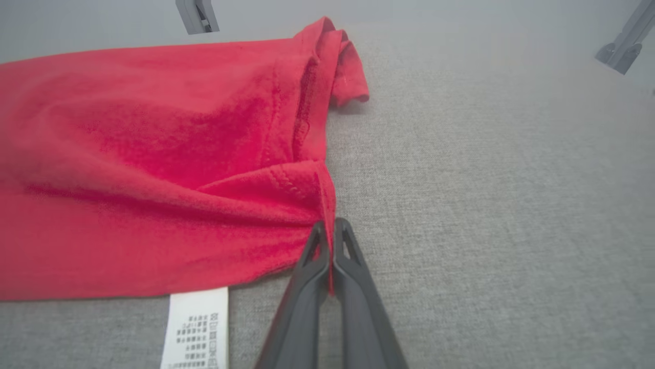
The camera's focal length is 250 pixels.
In terms of distance from the camera, does the surface at x=371, y=32 exceed the surface at x=416, y=113? Yes or no? yes
Is the surface at x=391, y=76 less than 8 centimeters from the camera? Yes or no? no
between the surface at x=474, y=229 and the surface at x=329, y=142 which is further from camera the surface at x=329, y=142
Of the surface at x=606, y=236 and the surface at x=541, y=347, which is a longer way from the camera? the surface at x=606, y=236
distance from the surface at x=416, y=113 to the surface at x=329, y=142 (centimetres)? 6.0 centimeters
Quick check: how far is the surface at x=474, y=229 from the surface at x=606, y=236 (centimetres)? 5.7 centimeters
